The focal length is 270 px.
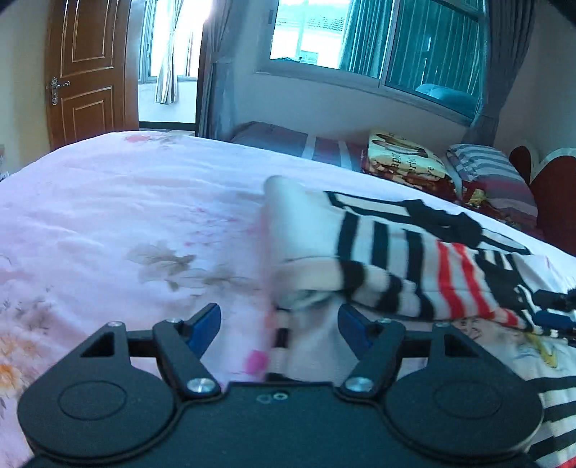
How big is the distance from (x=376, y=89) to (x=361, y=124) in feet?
0.88

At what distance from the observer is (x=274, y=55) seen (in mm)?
1520

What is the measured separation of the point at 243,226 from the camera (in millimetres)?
278

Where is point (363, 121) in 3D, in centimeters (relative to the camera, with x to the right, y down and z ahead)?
(54.2, -81.4, 158.1)

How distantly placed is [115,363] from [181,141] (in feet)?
1.62

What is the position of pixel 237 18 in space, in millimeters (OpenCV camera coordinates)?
(-281, -1428, 1217)

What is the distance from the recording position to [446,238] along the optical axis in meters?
0.33

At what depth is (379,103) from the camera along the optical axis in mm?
1500

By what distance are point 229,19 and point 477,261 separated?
178.8cm

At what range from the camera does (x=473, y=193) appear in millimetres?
1094

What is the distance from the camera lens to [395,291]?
0.20m

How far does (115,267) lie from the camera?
19.8cm

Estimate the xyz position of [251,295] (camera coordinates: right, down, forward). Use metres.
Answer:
(-0.024, 0.040, 0.207)

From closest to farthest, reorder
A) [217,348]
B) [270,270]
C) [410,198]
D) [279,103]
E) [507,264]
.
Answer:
1. [217,348]
2. [270,270]
3. [507,264]
4. [410,198]
5. [279,103]

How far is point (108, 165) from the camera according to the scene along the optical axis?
13.71 inches

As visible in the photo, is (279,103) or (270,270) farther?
(279,103)

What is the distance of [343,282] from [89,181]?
35.9 cm

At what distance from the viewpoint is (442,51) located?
4.168ft

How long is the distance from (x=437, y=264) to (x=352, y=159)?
124.3 cm

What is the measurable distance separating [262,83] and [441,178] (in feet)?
4.15

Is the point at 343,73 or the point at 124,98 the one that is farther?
the point at 124,98

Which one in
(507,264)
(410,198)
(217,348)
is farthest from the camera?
(410,198)

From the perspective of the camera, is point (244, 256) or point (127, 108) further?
point (127, 108)
